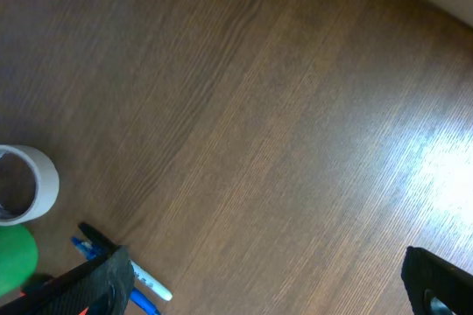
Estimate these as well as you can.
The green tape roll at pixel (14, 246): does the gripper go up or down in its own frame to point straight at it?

Down.

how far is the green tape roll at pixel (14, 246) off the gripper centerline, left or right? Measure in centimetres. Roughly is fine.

Left 29 centimetres.

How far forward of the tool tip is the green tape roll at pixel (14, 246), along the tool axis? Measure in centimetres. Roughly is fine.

17 centimetres.

